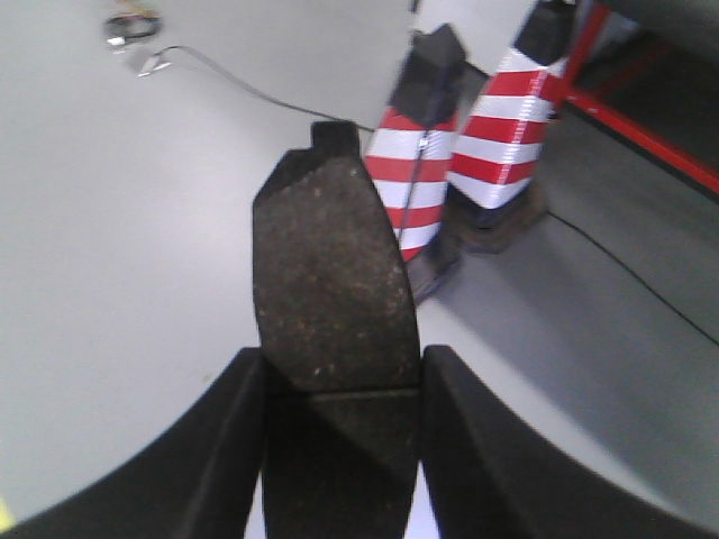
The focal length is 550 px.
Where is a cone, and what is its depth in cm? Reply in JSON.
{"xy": [492, 204], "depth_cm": 152.6}
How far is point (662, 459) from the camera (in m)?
1.250
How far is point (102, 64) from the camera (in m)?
1.859
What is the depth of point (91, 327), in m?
1.275
